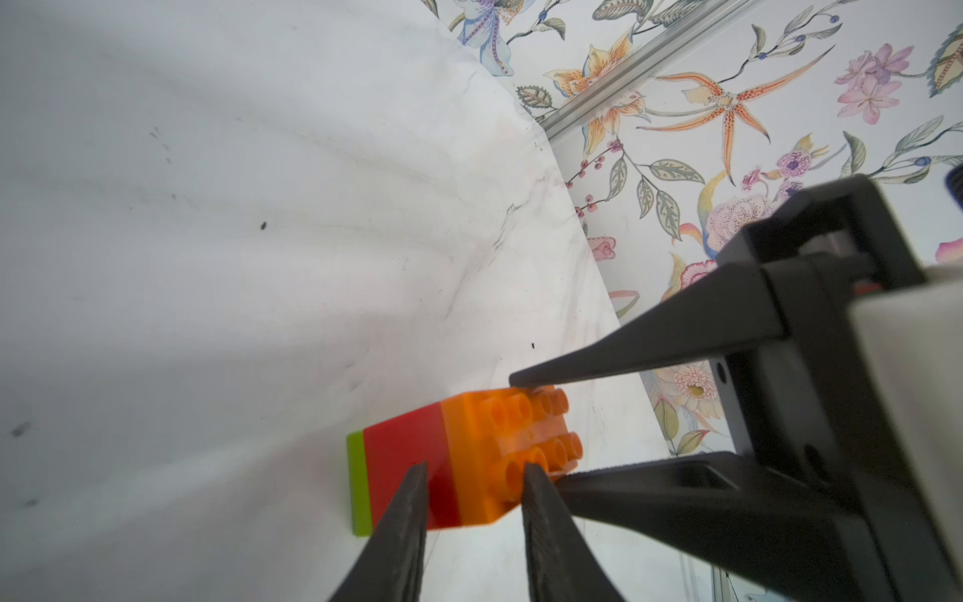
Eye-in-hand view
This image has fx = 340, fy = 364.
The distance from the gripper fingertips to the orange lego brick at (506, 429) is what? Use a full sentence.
The Euclidean distance from the gripper fingertips to the orange lego brick at (506, 429) is 0.016 m.

